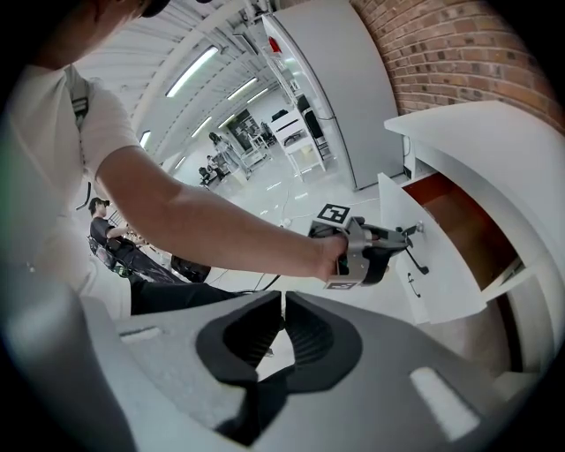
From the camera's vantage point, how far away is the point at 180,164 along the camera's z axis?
4.847 metres

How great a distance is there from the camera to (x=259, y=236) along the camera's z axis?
0.195 m

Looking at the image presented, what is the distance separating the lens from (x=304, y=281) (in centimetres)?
91.8

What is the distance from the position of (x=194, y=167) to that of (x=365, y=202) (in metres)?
6.560

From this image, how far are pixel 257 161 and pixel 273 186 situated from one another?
2862mm

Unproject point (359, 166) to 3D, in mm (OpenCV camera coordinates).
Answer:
(641, -494, 994)

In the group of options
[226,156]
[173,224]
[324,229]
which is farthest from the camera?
[226,156]

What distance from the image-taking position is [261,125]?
484.4 centimetres

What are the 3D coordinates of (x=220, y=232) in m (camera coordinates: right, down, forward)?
(-0.087, 0.011, 0.174)

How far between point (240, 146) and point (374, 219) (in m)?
5.864

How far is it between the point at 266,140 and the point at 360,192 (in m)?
5.039

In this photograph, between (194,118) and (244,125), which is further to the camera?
(244,125)

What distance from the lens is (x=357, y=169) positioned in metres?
1.018

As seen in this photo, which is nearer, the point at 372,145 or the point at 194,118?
the point at 372,145

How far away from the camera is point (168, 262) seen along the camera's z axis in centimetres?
179.8

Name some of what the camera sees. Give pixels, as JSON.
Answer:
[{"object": "open drawer", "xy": [459, 230]}]

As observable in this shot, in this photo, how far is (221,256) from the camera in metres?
0.182

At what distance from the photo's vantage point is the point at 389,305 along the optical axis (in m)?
0.539
